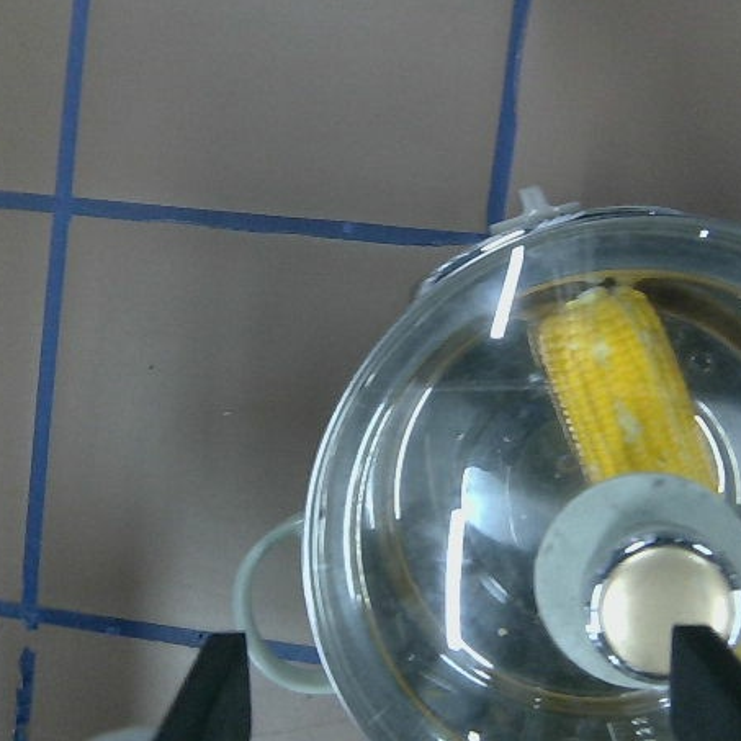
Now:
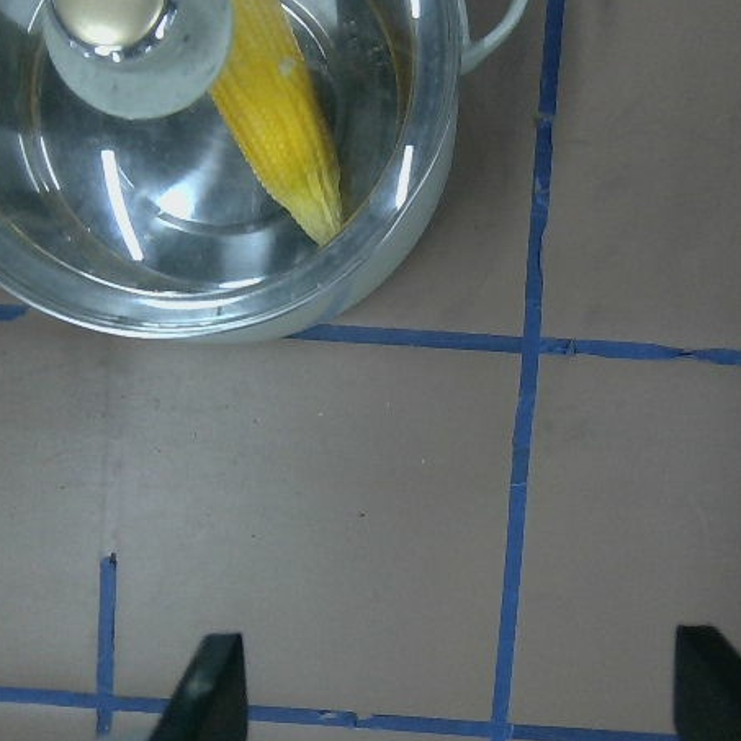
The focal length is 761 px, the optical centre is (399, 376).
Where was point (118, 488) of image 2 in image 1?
out of view
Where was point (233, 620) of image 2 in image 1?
out of view
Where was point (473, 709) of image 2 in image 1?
out of view
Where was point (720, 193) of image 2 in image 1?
out of view
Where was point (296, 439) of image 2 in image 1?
out of view
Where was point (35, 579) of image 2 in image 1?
out of view
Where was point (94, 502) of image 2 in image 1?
out of view
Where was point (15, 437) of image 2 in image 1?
out of view
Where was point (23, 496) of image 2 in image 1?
out of view
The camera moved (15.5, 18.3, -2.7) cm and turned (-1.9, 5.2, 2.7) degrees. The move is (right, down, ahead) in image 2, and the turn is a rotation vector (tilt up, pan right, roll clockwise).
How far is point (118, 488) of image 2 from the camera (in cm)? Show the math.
Match in image 1: out of view, so can't triangulate
Depth by eye ≈ 45.7 cm
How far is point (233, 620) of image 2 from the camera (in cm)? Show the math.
Match in image 1: out of view, so can't triangulate
Depth by eye ≈ 46.1 cm
